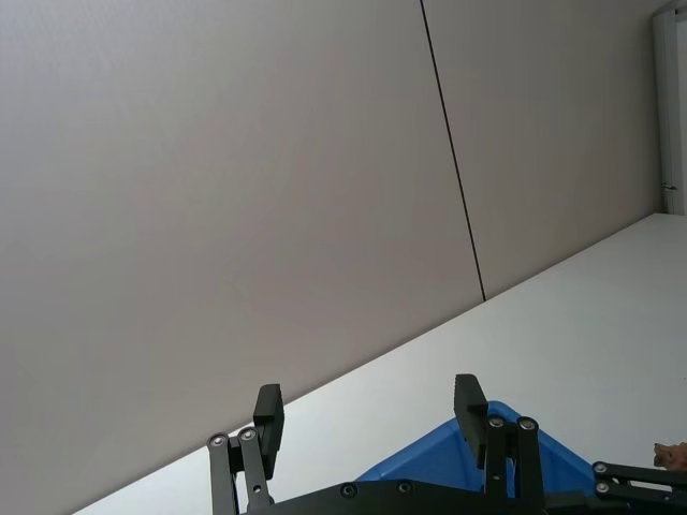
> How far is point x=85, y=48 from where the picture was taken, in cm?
About 42.1 centimetres from the camera.
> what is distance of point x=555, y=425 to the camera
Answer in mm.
Roughly 415 millimetres.
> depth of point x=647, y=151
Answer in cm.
Roughly 74.6 centimetres from the viewpoint.
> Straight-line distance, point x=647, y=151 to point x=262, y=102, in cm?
It's about 68.4 centimetres.
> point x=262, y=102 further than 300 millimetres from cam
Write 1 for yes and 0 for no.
1
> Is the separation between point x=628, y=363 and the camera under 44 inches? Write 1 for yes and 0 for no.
1
